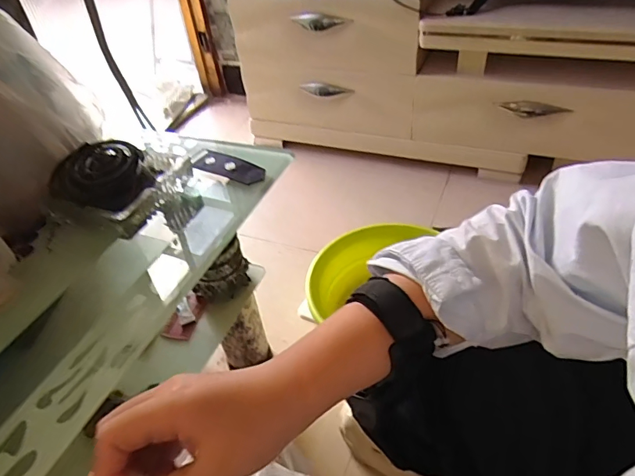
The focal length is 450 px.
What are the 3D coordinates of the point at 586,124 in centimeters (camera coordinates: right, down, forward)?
(62.7, -26.5, 105.7)

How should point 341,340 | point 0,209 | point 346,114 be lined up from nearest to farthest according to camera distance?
1. point 341,340
2. point 0,209
3. point 346,114

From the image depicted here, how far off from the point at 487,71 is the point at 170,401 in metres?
1.075

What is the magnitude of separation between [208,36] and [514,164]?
1.140 m

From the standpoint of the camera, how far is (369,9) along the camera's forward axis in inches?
42.80

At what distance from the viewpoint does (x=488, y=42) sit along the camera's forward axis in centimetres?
101.3

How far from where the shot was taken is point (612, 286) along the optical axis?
0.244 meters

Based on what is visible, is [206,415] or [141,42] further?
[141,42]

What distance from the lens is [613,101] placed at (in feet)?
3.298

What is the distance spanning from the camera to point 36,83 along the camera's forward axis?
23.64 inches

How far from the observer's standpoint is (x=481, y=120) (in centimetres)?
114.6

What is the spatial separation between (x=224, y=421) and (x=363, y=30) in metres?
1.091

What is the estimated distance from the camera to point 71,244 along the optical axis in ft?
1.923

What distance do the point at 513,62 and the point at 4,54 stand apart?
0.978 m

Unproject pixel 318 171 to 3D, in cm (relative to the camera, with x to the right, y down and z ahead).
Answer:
(0.4, -18.3, 124.8)

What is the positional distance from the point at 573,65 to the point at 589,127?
0.157 m

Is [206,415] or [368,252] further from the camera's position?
[368,252]

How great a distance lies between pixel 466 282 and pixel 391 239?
65.9cm

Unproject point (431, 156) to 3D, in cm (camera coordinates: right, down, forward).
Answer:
(31.2, -22.4, 124.5)

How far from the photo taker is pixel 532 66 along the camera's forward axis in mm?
1024

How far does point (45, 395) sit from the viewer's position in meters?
0.413

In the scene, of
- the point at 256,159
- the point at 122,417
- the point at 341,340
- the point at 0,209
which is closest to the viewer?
the point at 122,417

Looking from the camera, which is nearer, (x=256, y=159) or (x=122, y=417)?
(x=122, y=417)
